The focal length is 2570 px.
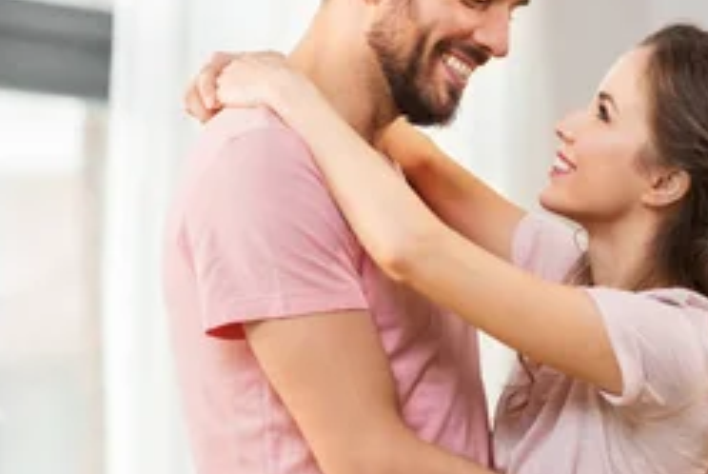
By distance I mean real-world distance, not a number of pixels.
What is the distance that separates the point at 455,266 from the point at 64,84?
2.51 m

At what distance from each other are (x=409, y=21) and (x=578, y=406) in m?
0.40

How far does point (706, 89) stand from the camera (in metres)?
2.36

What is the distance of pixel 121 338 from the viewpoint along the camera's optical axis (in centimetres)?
434

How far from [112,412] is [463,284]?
222 centimetres

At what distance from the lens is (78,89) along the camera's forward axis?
4.65m

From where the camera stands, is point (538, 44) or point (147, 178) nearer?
point (147, 178)

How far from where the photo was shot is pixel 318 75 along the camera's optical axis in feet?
8.21

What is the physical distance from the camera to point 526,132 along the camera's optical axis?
5343 millimetres

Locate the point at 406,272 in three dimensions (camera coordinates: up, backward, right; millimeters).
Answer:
(-31, -2205, 45)

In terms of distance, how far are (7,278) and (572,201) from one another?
93.4 inches

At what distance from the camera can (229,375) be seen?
227cm

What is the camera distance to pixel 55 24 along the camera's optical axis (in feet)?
15.1

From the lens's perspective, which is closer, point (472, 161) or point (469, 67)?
point (469, 67)

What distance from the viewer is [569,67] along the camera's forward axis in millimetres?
5843

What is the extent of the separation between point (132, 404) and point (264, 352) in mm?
2176

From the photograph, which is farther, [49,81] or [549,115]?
[549,115]

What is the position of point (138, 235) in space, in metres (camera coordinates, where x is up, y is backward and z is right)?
(0.00, -4.38, -0.36)

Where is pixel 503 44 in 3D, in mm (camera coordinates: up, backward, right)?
(187, -2490, 145)

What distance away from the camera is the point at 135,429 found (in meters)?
4.34

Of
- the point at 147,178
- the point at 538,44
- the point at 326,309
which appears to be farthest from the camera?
the point at 538,44

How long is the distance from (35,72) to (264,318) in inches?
96.9

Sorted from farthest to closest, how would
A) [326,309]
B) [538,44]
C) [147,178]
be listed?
[538,44]
[147,178]
[326,309]
